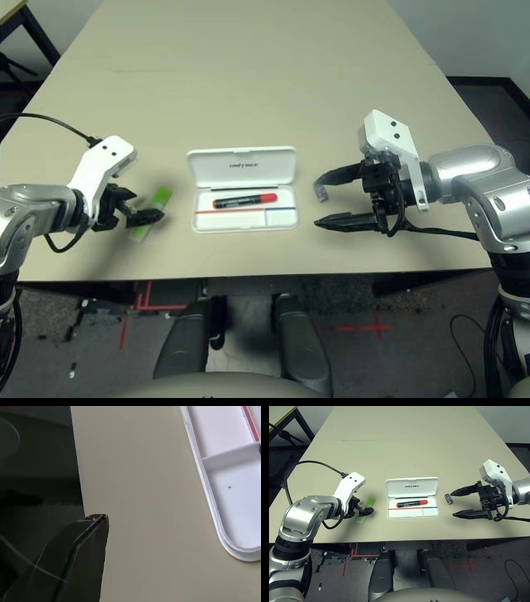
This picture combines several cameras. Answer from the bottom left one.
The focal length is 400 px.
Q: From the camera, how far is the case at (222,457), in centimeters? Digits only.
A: 23
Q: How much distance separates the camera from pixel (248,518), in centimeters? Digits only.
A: 22
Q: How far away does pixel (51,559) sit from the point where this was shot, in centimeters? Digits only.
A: 10
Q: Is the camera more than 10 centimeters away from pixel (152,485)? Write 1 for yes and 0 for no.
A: 1
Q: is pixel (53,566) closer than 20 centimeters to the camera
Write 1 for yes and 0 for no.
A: 1
